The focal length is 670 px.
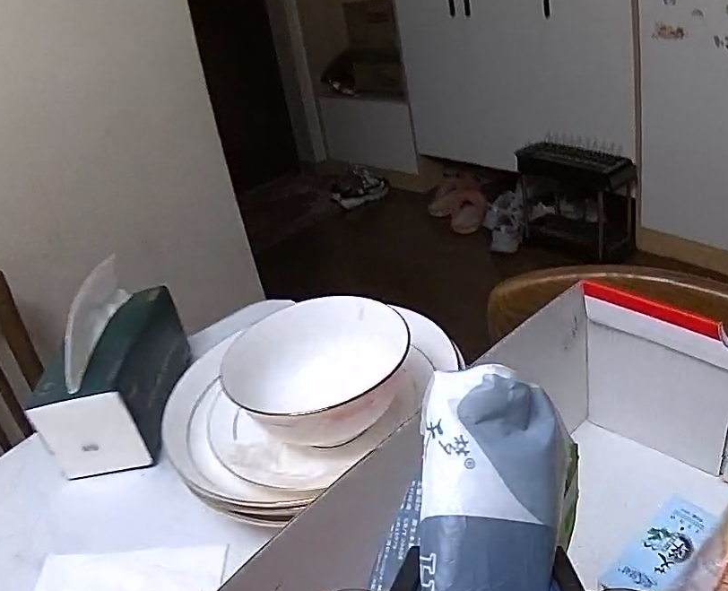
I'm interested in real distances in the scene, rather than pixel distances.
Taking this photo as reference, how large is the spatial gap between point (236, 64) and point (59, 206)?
201.7 cm

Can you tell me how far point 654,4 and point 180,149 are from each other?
4.341 feet

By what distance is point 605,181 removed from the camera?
6.286ft

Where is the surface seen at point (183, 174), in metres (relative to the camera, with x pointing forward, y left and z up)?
(1.274, 0.357, 0.242)

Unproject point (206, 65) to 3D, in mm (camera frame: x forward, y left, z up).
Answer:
(2846, 727, 1039)

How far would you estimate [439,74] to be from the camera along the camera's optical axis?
95.10 inches

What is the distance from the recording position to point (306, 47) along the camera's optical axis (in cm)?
298.4

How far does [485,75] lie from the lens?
2.248m

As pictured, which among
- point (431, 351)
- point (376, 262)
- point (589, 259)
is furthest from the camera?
point (376, 262)

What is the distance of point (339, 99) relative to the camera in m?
2.958

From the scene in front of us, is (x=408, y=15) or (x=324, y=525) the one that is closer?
(x=324, y=525)

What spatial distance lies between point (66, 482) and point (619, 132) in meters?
1.886

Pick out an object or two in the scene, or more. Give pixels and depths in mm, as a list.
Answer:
- small light blue packet [672, 546]: 285 mm
- green tissue box [112, 380]: 450 mm

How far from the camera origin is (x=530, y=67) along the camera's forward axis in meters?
2.086

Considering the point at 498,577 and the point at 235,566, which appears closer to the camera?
the point at 498,577

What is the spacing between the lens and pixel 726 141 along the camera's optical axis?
1658 millimetres

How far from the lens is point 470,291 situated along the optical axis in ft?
6.854

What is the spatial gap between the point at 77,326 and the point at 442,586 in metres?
0.425
